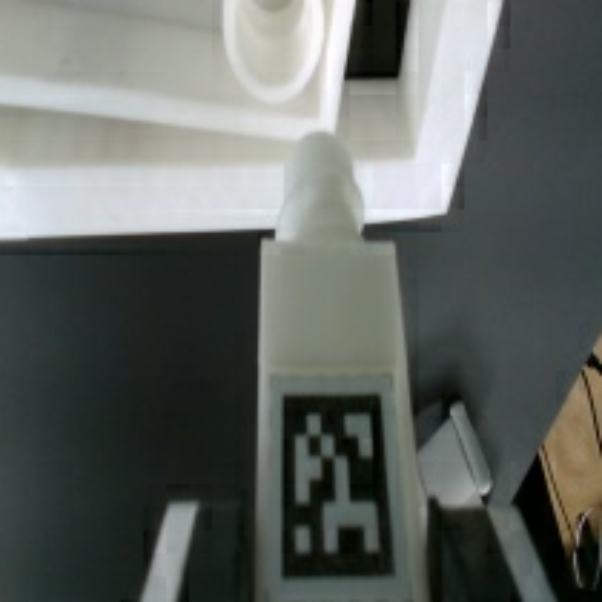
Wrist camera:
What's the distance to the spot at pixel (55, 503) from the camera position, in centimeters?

33.8 centimeters.

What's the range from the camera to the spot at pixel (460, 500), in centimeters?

32.2 centimeters.

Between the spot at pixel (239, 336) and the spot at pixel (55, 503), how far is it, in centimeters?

17.4 centimeters.

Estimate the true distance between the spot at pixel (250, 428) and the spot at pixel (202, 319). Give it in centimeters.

7.5 centimeters.

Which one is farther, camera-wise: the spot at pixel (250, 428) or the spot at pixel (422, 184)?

The spot at pixel (250, 428).

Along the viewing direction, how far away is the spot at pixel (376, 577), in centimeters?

7.2 centimeters.

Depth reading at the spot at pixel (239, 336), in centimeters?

27.1 centimeters.

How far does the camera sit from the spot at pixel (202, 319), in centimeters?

26.0 centimeters.

